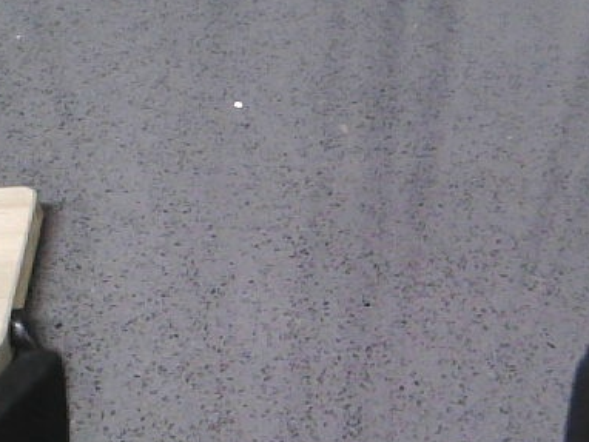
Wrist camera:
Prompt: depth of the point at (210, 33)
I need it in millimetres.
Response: around 552 millimetres

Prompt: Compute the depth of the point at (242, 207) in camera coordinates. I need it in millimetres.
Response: around 420 millimetres

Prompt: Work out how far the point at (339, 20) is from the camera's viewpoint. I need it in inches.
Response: around 22.3 inches

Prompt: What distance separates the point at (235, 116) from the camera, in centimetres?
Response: around 48.1 centimetres

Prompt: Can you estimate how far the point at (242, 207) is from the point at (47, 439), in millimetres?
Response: around 314 millimetres

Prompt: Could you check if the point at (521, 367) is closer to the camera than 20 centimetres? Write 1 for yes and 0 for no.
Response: 0

